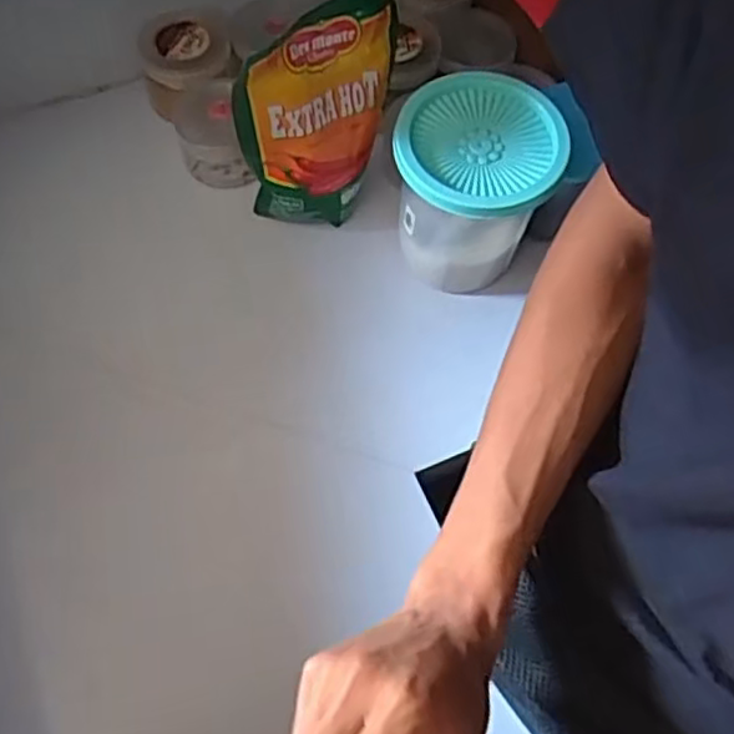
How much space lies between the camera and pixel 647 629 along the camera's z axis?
0.439 meters

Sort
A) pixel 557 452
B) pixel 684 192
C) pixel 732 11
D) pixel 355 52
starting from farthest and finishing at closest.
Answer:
pixel 355 52
pixel 557 452
pixel 684 192
pixel 732 11

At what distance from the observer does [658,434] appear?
0.413m

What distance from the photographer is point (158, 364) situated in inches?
27.68

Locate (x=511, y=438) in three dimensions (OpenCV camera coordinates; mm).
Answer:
(78, 37, 436)

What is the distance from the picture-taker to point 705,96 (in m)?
0.308

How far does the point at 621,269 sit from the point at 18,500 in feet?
1.744

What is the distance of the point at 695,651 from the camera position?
0.422m

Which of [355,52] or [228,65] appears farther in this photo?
[228,65]

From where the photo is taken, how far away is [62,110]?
30.95 inches

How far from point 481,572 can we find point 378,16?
0.400 metres

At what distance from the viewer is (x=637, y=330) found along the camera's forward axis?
1.454ft

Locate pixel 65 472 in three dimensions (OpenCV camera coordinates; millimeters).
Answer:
(-261, 89, 689)

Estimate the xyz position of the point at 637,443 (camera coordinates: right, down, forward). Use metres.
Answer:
(0.144, 0.039, 0.430)

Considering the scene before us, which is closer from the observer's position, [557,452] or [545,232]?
[557,452]

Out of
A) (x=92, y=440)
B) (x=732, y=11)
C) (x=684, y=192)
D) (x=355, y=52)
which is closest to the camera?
(x=732, y=11)

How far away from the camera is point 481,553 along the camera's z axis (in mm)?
415

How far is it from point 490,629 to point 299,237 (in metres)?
0.435

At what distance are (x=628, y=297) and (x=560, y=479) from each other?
0.108 metres

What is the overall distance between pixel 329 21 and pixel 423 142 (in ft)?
0.379

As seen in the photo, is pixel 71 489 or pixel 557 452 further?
pixel 71 489

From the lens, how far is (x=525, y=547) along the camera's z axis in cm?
42.2

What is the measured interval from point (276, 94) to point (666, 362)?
0.347 m
